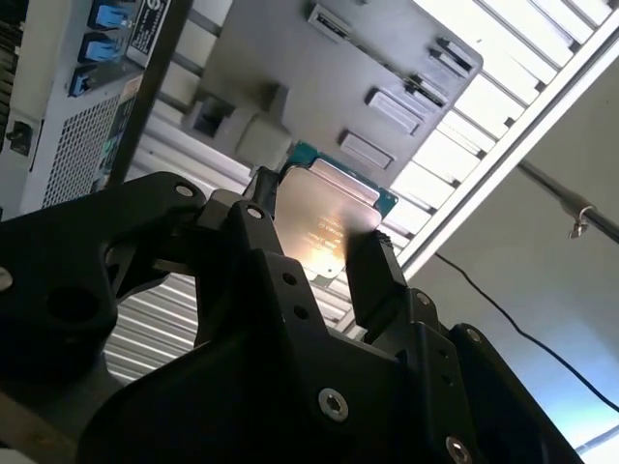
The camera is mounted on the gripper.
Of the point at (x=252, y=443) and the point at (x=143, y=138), the point at (x=252, y=443) is higher.
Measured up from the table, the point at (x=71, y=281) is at 331 millimeters.
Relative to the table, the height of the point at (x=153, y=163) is 0 millimeters.
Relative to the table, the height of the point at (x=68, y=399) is 345 millimeters.
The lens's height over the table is 382 millimeters.
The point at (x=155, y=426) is 349 millimeters above the table.
